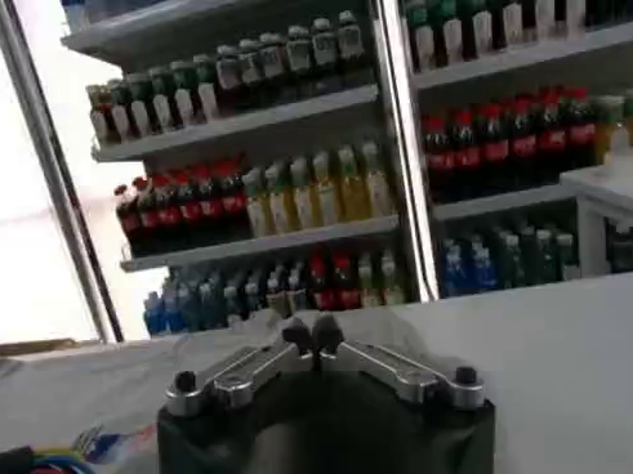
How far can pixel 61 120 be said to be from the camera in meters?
1.98

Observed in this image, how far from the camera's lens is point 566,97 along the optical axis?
1141mm

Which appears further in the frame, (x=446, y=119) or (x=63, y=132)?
(x=63, y=132)

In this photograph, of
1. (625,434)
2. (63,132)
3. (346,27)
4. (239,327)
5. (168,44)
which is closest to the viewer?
(625,434)

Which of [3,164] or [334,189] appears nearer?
[334,189]

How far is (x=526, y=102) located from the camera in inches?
45.14

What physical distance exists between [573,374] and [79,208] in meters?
1.31

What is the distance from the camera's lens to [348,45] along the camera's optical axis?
1.18 meters

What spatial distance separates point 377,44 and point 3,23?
5.981 feet

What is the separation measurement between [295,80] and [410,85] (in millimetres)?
350

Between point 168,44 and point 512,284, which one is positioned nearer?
point 512,284

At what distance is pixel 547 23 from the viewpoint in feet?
3.63

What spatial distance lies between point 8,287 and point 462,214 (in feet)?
7.80

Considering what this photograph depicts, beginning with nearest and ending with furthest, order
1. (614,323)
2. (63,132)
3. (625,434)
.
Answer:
(625,434) → (614,323) → (63,132)

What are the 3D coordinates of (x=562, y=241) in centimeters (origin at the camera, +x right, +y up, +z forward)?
(67.0, -1.3, 118.1)

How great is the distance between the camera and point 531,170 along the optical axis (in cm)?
118.0

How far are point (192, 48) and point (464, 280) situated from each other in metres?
1.17

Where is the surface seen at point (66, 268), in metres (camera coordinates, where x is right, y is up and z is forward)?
(-1.312, -0.166, 2.176)

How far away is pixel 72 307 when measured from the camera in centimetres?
223.3

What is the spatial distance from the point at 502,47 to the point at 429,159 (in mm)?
341

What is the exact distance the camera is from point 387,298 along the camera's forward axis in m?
1.27

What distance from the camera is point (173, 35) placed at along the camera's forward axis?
1.33 meters

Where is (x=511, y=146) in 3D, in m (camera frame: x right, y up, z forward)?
(0.520, 0.242, 1.162)
